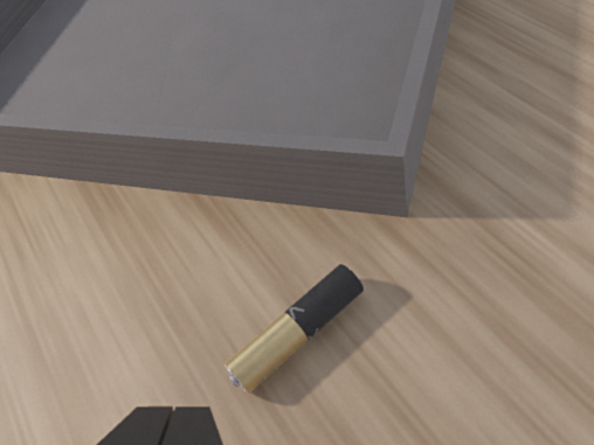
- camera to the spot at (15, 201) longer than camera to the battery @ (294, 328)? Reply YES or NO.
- YES
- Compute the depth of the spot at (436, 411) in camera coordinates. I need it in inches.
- 5.8 inches
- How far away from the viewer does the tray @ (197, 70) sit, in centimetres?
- 24.8 centimetres
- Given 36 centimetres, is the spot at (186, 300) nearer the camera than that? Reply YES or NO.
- YES
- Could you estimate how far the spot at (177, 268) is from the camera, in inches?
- 7.5 inches
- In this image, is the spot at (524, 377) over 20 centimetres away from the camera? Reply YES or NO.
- NO
